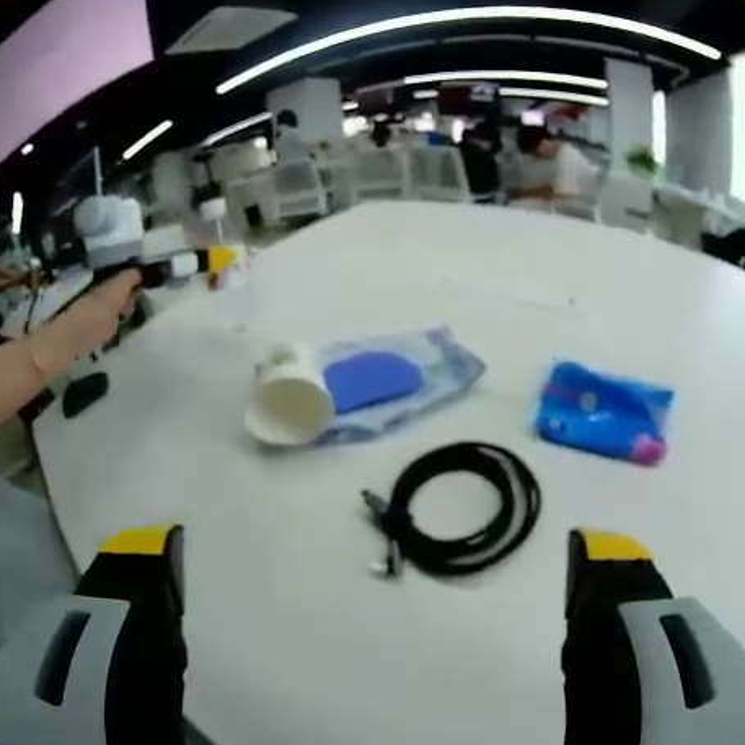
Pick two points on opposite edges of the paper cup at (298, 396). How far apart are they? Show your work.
Physical size ≈ 6.7 cm
Opposite edges: (248, 396), (331, 396)
Size in pixels = 331 − 248 = 83 px
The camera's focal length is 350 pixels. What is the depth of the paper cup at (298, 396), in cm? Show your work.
Depth = focal length × physical size / size in pixels = 350 × 6.7 / 83 = 28.3 cm
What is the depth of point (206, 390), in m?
0.38
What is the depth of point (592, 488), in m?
0.22
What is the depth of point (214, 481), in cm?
27.7
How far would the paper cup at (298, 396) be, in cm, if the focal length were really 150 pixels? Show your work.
Depth = focal length × physical size / size in pixels = 150 × 6.7 / 83 = 12.1 cm
